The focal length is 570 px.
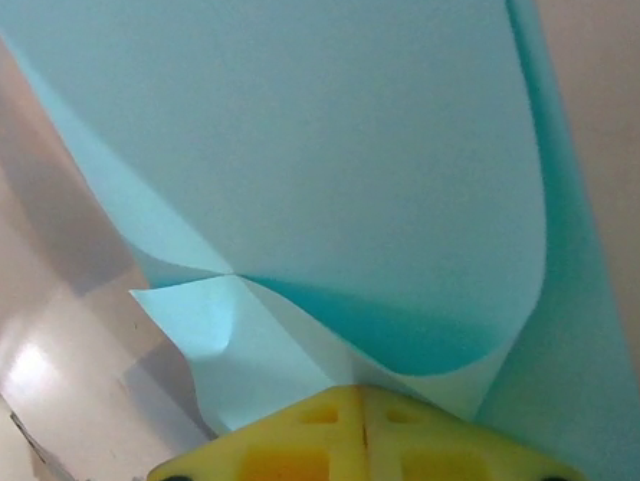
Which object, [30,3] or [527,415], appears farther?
[30,3]

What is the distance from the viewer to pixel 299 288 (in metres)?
0.094

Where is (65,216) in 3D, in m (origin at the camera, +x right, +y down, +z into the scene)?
(-0.071, -0.007, 0.162)

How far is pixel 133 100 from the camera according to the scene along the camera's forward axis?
0.326ft

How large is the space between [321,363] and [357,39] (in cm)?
5.9

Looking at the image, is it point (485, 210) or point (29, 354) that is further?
point (29, 354)

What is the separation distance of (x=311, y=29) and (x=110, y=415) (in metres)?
0.249

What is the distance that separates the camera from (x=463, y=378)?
76 mm

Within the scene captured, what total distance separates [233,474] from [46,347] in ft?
0.857

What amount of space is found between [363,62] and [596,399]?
0.046 metres

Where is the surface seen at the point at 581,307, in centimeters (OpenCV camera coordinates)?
(2.7, 0.7, 5.7)

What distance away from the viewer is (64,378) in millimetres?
305

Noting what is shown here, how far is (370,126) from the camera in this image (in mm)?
65

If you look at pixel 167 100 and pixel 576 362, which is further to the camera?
pixel 167 100

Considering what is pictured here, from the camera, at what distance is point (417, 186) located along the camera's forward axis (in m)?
0.065

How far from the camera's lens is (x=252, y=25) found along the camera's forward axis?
7.0cm

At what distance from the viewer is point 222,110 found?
84mm

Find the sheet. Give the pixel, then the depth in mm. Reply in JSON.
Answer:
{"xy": [276, 82], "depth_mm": 73}
